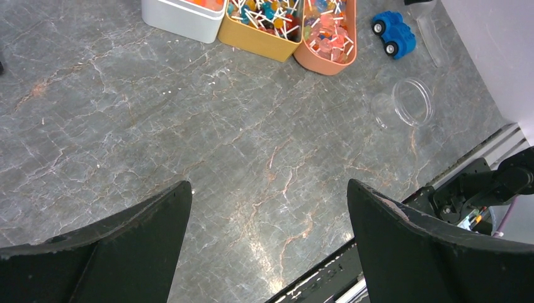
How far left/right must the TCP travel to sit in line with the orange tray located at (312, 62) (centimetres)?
From here, 6.8cm to the right.

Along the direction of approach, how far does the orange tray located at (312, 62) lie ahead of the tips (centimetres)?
29.4cm more.

